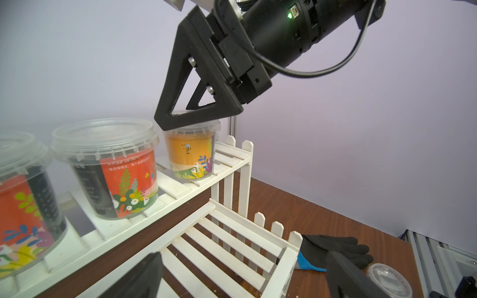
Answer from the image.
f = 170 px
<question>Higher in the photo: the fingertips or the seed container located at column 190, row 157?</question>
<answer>the seed container located at column 190, row 157</answer>
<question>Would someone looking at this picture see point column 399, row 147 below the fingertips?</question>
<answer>no</answer>
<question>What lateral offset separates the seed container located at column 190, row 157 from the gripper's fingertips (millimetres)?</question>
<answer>53 mm to the left</answer>
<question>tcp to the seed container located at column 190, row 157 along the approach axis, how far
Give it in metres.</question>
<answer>0.103 m</answer>
